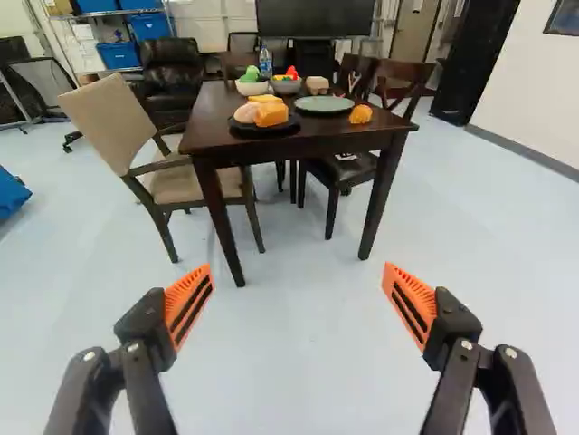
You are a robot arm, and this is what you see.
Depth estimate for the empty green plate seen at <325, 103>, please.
About 95.3 cm.

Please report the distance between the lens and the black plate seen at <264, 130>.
I'd estimate 68.7 cm.

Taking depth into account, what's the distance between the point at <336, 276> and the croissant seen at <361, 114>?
Close to 76.2 cm.

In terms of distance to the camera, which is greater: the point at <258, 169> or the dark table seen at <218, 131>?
My answer is the point at <258, 169>.

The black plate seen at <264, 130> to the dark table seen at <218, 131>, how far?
It comes to 15.3 cm.

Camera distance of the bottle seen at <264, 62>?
Its depth is about 112.0 cm.

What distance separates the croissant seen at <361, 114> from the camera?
Around 75.2 cm.

